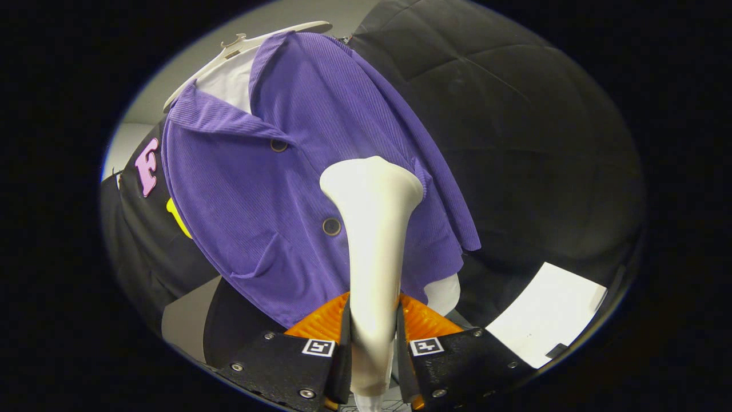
Prompt: How far into the scene is the purple shirt at (257,200), counting from the camera in centimetres? Just the number.
Response: 18.2

Prompt: What's the distance from my viewpoint to pixel (445,218) in centimetres? Just the number.
Response: 20.8

Prompt: Point to the white garment steamer.
Response: (371,240)

